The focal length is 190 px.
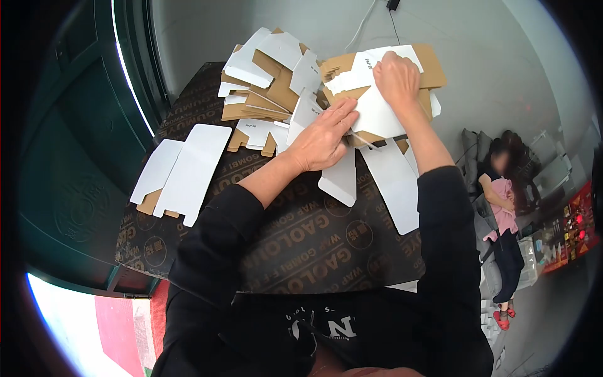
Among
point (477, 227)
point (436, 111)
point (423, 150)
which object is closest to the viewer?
point (423, 150)

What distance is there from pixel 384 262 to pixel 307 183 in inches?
9.39

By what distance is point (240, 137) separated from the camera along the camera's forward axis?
0.42 metres

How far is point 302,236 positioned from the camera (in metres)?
0.36

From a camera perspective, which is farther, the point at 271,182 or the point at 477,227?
the point at 477,227

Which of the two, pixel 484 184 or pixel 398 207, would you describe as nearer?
pixel 398 207

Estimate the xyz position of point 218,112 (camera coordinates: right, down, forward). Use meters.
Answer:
(-0.264, -0.220, 0.464)

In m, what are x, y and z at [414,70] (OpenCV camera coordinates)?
(0.184, -0.219, 0.263)

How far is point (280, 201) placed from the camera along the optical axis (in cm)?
38.8

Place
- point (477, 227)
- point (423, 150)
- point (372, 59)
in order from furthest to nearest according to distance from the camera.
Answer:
point (477, 227)
point (372, 59)
point (423, 150)

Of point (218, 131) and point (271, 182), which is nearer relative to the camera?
point (271, 182)

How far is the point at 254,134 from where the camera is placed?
43.5cm

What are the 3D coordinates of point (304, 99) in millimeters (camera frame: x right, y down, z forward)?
(-18, -210, 408)

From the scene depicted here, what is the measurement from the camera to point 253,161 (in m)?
0.42

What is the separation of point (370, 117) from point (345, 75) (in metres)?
0.10

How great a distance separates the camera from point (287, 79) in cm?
39.6

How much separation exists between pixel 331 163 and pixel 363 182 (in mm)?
165

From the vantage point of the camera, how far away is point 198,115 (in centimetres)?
44.7

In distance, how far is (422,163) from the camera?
273mm

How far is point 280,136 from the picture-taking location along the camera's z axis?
0.45 metres

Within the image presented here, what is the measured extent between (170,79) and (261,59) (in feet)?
3.34

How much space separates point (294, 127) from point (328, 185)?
0.431 ft

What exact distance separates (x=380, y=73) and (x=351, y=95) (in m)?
0.07
